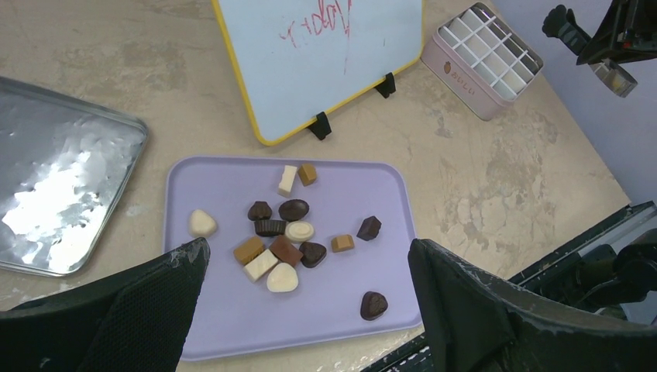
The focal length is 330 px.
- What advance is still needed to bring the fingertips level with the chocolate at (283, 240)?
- about 130 mm
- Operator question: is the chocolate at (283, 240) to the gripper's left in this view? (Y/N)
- Y
